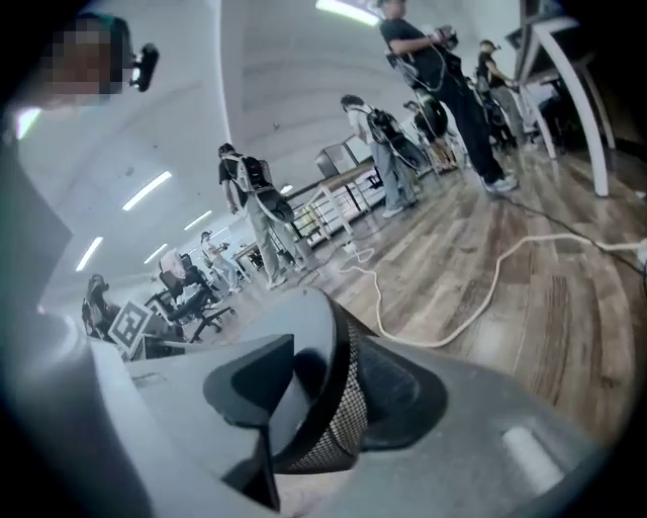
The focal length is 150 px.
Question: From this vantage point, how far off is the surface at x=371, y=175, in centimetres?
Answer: 288 centimetres from the camera.

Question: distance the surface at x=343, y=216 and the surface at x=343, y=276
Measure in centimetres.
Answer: roughly 121 centimetres

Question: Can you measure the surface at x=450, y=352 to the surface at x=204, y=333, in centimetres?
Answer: Best guess: 233 centimetres.

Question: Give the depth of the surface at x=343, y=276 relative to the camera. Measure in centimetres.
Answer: That's 95 centimetres.

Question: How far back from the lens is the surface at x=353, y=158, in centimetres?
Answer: The depth is 217 centimetres.

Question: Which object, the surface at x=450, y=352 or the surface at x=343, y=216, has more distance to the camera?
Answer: The surface at x=343, y=216, I'd say.

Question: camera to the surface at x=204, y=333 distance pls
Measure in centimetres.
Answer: The camera is 153 centimetres from the surface at x=204, y=333.

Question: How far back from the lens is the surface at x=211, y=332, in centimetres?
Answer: Looks like 144 centimetres.

